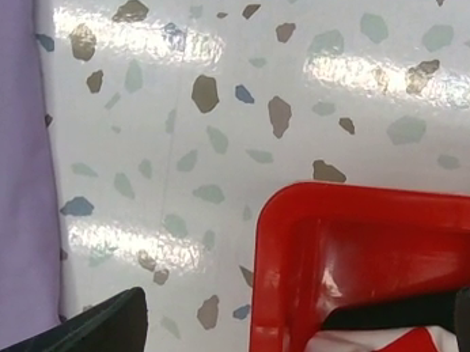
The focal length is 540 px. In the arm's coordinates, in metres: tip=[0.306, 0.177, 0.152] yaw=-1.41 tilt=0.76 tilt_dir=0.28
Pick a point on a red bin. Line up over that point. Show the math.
Red bin: pixel (337, 243)
Spot straight below the gripper: (329, 241)
Error right in the picture: about 0.005 m
Error up in the picture: about -0.002 m
Picture right, in the arm's axes = (cos(yaw), sin(yaw)) = (cos(-1.41), sin(-1.41)) = (0.160, -0.987)
Picture up, in the arm's axes = (-sin(yaw), cos(yaw)) = (0.987, 0.160)
Move = error right * picture right + error up * picture up = 0.005 * (0.160, -0.987) + (-0.002) * (0.987, 0.160) = (-0.001, -0.005) m
New position = tip + move = (0.306, 0.177) + (-0.001, -0.005) = (0.305, 0.172) m
Distance to move = sqrt((-0.001)^2 + (-0.005)^2) = 0.005 m
Lined up before moving (within 0.02 m)? 0.005 < 0.02, so yes
